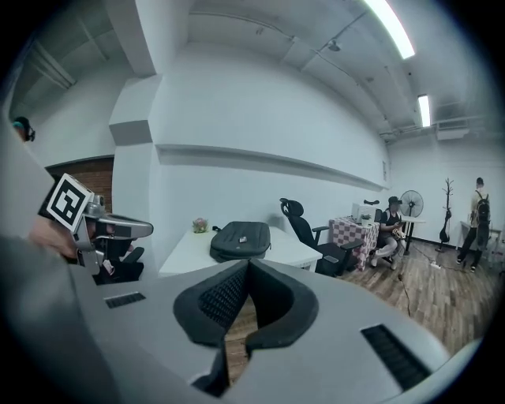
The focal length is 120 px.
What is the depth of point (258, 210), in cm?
129.6
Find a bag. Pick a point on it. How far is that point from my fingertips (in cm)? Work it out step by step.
Where the fingertips would meet: pixel (243, 255), depth ≈ 10.7 cm
Bag: pixel (226, 247), depth ≈ 54.1 cm
Ahead = object depth − fingertip depth = 54.1 − 10.7 = 43.4 cm
Right of the fingertips ≈ -11.0 cm
Down from the fingertips ≈ 17.4 cm
Distance = √(ahead² + right² + down²) = √(43.4² + (-11.0)² + 17.4²) = 48.0 cm
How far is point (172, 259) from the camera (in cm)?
46.8
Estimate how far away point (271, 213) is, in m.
1.348
